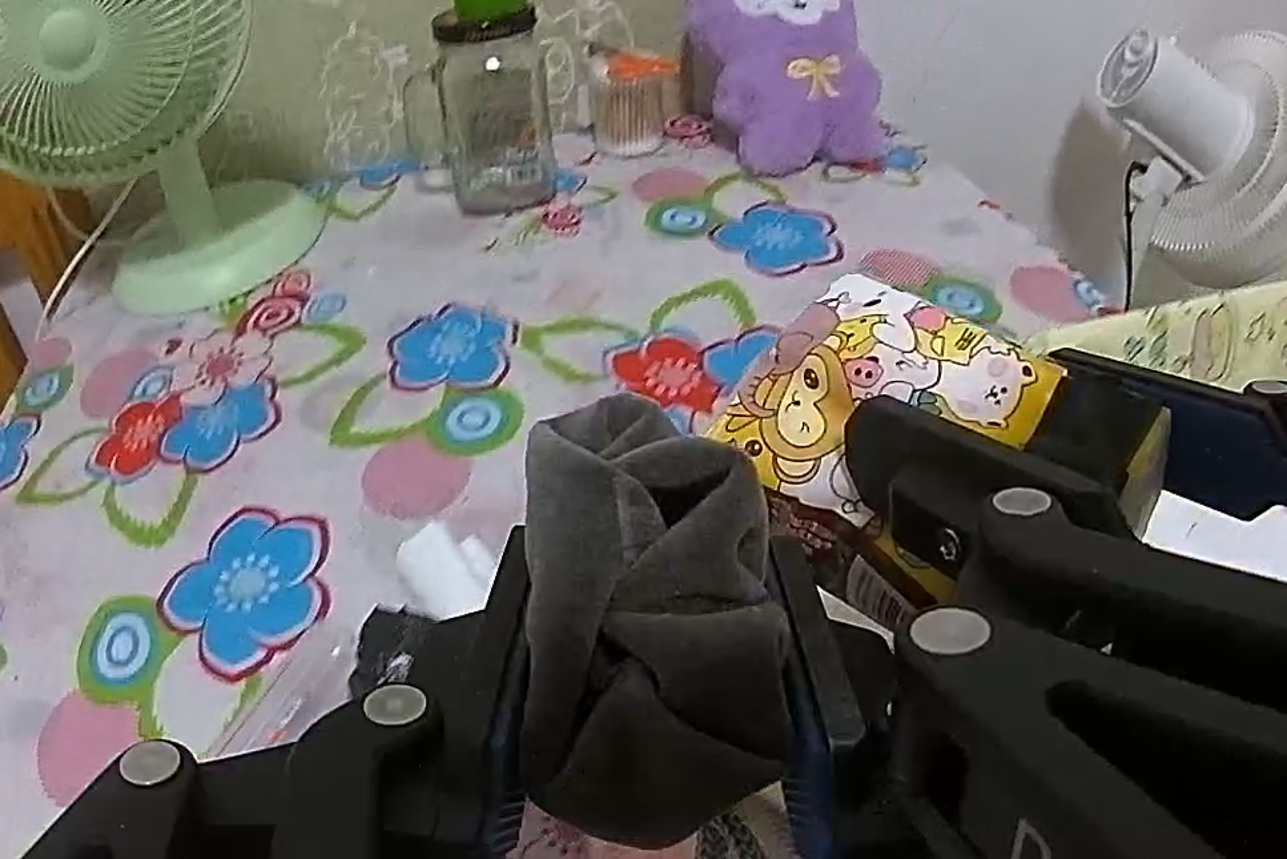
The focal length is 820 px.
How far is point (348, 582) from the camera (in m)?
0.316
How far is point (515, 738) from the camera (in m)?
0.078
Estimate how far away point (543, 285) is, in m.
0.489
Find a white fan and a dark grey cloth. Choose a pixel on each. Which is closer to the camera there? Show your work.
White fan: at (1241, 128), depth ≈ 63.4 cm
Dark grey cloth: at (656, 633), depth ≈ 8.3 cm
Comparison: 8.3 < 63.4
Answer: dark grey cloth
